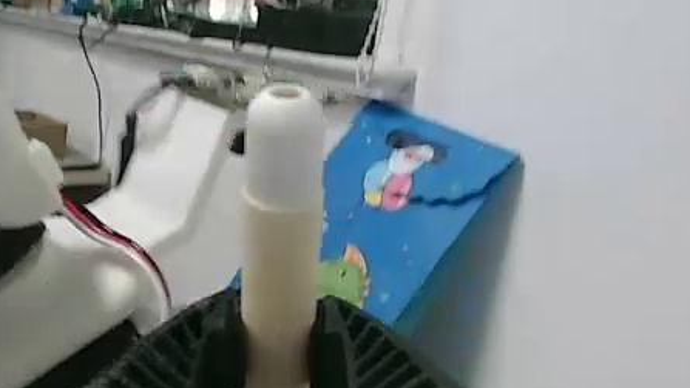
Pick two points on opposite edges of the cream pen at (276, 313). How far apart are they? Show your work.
True size: about 1.3 cm
Edge pixels: (242, 313), (314, 315)
Apparent size = sqrt((314 - 242)^2 + (315 - 313)^2) = 72 px
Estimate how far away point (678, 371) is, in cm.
46.6
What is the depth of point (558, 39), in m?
0.536
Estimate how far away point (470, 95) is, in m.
0.598
